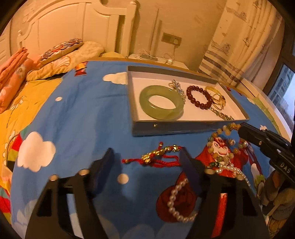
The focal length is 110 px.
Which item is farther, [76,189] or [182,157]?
[182,157]

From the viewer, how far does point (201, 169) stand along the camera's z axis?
0.244 feet

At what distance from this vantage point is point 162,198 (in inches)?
4.10

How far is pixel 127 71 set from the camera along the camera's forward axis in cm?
21.5

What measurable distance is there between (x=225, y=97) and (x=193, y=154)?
25.2 centimetres

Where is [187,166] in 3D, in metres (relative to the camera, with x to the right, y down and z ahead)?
(0.035, 0.039, 0.088)

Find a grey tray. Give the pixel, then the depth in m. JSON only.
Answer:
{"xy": [186, 129], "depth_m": 0.162}

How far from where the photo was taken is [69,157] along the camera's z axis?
4.40 inches

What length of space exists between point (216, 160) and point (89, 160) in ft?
0.593

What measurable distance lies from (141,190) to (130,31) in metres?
1.010

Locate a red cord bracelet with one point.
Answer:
(160, 158)

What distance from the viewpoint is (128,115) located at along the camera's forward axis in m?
0.176

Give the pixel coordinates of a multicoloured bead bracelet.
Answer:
[221, 145]

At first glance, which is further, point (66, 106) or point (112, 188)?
point (66, 106)

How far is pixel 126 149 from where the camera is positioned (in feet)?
0.456

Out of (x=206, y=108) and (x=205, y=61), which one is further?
(x=205, y=61)

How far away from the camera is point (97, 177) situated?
69mm

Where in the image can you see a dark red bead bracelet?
[199, 97]

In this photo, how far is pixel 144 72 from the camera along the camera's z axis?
25.7 centimetres

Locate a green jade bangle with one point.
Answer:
(161,102)

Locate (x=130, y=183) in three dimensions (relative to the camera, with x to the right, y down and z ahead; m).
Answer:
(-0.019, 0.070, 0.112)

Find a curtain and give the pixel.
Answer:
(239,40)

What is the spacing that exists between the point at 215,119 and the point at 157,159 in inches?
6.44
